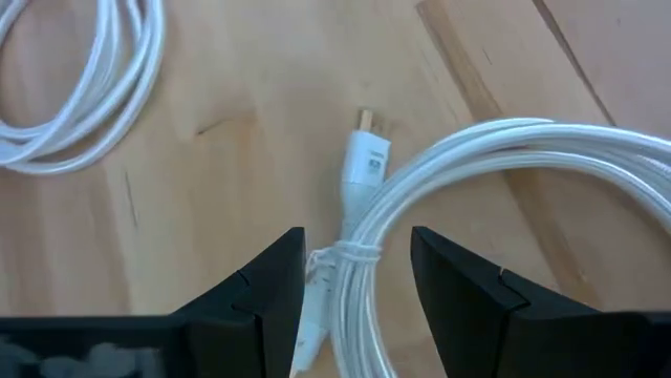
What is the current distance between the fingertips and the plug at (367,158)? Give it in centimeters. approx. 4.8 cm
